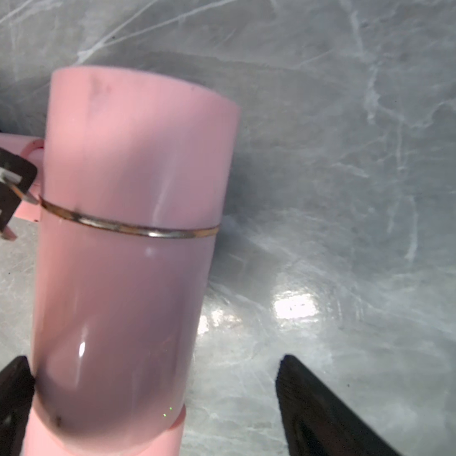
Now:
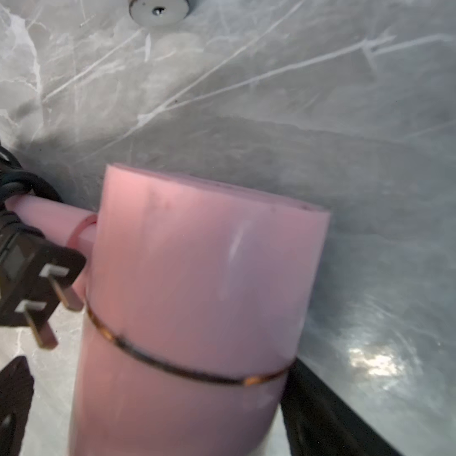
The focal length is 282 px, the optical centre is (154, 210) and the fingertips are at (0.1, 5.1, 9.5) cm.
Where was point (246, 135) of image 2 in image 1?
[178, 68]
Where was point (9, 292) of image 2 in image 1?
out of view
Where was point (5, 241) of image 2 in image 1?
out of view
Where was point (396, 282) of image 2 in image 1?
[294, 182]
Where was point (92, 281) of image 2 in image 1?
[45, 180]
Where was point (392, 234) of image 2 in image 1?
[291, 145]
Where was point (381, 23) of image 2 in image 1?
out of view
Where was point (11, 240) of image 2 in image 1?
out of view
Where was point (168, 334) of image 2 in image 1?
[116, 202]
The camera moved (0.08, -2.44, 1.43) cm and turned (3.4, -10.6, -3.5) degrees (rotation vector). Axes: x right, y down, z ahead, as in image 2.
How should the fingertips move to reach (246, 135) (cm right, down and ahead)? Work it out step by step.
Match in image 1: (178, 68)
Lens distortion: small, but non-square pixels can throw off triangulation
Depth by eye ≈ 11.9 cm
Right of the camera ≈ 3.9 cm
Down from the camera ≈ -3.0 cm
From the fingertips = (right, down, depth) − fingertips = (3.9, -3.0, 11.9) − (0.1, 5.1, 9.5) = (3.8, -8.1, 2.4) cm
Between the fingers? no
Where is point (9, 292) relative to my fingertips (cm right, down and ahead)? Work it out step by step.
Match in image 1: out of view, so can't triangulate
Depth by eye ≈ 8.2 cm
Right of the camera ≈ -4.2 cm
Down from the camera ≈ 2.2 cm
From the fingertips = (right, down, depth) − fingertips = (-4.2, 2.2, 8.2) − (0.1, 5.1, 9.5) = (-4.3, -2.9, -1.3) cm
Between the fingers? no
